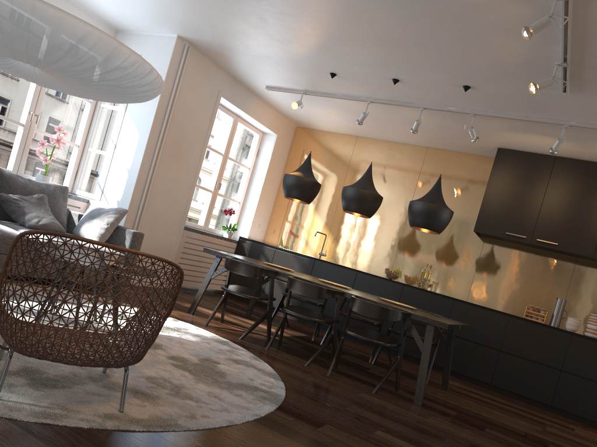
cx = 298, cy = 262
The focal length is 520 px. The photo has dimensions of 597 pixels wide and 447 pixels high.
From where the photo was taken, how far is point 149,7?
16.5ft

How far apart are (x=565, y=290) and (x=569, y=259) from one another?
0.37 m

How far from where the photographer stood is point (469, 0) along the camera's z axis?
3382 mm

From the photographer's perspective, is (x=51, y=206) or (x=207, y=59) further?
(x=207, y=59)

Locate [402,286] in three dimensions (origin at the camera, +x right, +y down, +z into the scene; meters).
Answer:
(1.28, 0.30, 6.32)

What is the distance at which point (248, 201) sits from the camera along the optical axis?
776cm

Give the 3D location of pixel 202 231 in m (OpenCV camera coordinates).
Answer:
(-1.27, -0.40, 6.76)

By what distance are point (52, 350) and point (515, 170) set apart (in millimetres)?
5595

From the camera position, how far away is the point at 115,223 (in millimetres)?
5015

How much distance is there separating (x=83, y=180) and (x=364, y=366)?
94.6ft

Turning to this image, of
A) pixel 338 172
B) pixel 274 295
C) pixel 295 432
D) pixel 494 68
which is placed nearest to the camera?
pixel 295 432

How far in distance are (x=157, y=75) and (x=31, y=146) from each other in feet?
171

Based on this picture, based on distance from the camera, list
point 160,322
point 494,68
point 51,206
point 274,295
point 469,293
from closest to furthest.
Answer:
point 160,322, point 494,68, point 51,206, point 469,293, point 274,295

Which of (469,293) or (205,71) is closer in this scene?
(205,71)

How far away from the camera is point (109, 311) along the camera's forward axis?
2.03m

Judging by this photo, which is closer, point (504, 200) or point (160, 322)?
point (160, 322)

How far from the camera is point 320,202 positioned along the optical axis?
7747mm

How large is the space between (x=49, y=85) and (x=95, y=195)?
282cm

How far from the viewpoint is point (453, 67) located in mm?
4419

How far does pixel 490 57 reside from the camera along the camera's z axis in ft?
13.3

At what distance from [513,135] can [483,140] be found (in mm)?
494

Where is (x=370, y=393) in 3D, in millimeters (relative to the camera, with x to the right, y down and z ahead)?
(553, 1011, 3957)

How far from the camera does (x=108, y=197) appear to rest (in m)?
5.76
